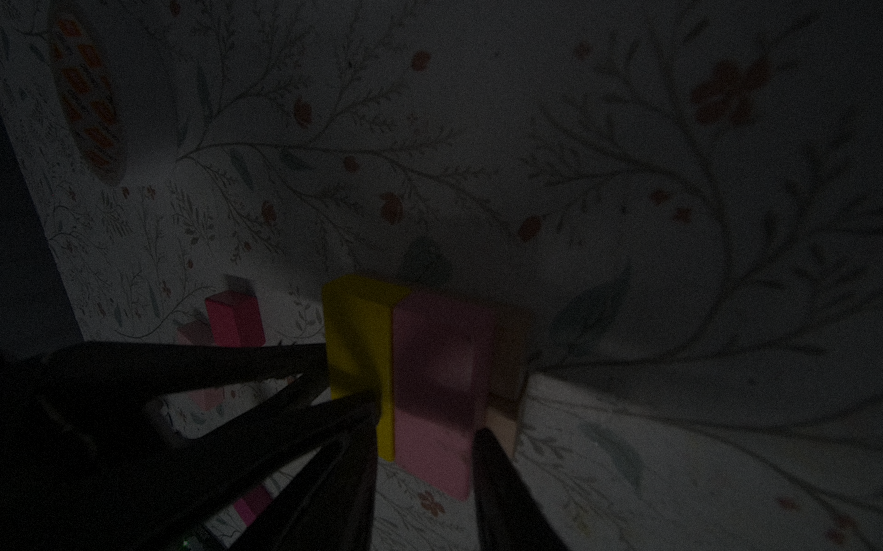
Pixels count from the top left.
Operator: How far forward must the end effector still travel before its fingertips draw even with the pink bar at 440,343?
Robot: approximately 0.9 centimetres
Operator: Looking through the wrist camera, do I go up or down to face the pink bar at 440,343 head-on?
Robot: up
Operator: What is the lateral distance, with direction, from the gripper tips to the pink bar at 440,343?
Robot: right: 0.5 centimetres
